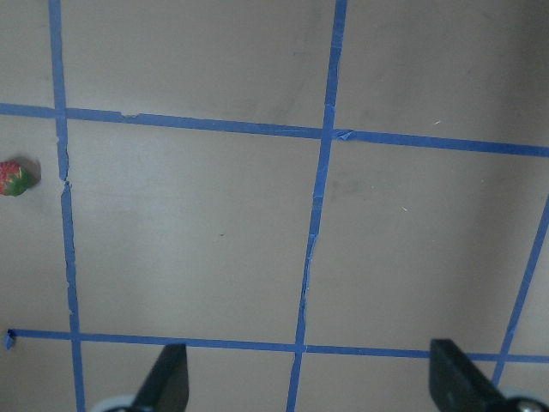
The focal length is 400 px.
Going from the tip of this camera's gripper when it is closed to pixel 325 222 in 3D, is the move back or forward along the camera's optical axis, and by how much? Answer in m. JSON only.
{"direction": "forward", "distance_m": 0.239}

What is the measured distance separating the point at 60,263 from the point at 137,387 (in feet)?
0.547

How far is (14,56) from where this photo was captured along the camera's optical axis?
34.2 cm

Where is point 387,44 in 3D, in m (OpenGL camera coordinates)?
(0.098, 0.144, -0.351)

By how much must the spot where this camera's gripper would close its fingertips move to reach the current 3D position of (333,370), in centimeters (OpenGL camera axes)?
(5.3, -12.7, -29.3)

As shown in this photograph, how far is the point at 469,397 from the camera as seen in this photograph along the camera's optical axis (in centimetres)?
11.4

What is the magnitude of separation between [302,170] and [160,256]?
0.167 metres

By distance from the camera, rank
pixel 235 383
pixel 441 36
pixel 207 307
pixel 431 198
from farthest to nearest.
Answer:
pixel 235 383 > pixel 207 307 > pixel 431 198 > pixel 441 36

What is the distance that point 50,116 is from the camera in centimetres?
35.8

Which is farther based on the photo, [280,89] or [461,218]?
[461,218]

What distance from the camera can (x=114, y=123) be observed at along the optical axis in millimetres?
362

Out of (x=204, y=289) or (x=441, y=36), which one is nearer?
(x=441, y=36)

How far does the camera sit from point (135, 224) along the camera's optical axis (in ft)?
1.286

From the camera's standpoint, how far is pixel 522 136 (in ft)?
1.245

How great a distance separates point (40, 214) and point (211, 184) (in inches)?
6.64

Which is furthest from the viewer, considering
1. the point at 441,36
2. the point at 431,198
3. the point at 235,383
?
the point at 235,383

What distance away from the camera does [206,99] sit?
1.178 feet

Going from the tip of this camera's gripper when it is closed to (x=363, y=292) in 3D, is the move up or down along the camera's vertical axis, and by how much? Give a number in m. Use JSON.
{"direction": "down", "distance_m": 0.032}

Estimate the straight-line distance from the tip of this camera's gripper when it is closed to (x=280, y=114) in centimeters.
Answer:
25.0

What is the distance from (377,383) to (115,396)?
0.302 meters

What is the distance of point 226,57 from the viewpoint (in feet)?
1.145

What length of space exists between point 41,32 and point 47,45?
0.011 m

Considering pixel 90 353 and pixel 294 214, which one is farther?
pixel 90 353

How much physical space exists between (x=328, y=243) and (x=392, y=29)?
0.676ft

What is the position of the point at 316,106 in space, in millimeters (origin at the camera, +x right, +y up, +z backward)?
(37, 93, -365)

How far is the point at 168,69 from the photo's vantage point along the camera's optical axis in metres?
0.350

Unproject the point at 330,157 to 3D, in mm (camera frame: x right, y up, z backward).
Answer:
(52, 48, -379)
